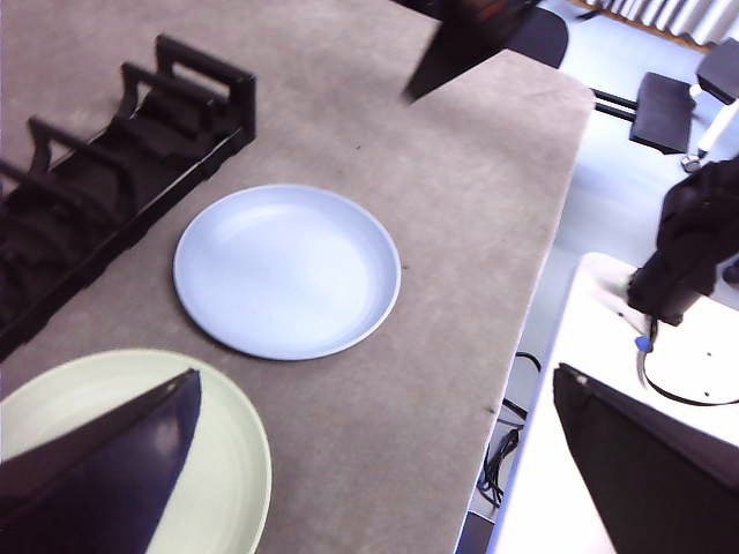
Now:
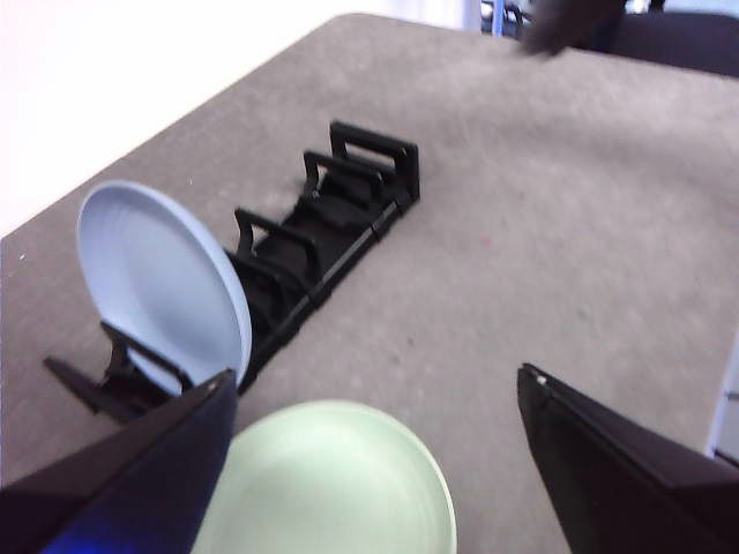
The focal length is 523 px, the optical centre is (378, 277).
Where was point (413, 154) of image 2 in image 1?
[251, 86]
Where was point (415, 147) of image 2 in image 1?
[253, 78]
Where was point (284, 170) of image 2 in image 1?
[97, 85]
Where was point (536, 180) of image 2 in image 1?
[373, 134]
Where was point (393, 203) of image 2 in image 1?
[225, 139]
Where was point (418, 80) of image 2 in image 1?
[260, 11]
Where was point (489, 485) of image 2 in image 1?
[307, 427]
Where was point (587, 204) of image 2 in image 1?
[418, 164]
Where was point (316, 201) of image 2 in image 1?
[134, 123]
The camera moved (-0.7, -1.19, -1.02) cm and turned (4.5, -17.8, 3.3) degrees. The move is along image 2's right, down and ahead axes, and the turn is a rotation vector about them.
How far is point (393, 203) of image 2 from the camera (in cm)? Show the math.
Match in image 1: (225, 139)
Lens distortion: small
Without the rotation = (225, 139) rotated by (-4.5, 17.8, -3.3) degrees = (387, 191)
Shift in y = 191 - 203 = -12 px
Pixels from centre = 191 - 277 = -86 px
Depth = (focal length * move down - pixels from centre * move ahead) / shift = (523 * (-1.19) - (-86) * (-1.02)) / (-12) = (-622.37 - 87.72) / (-12) = -710.09 / (-12) = 59.2 cm
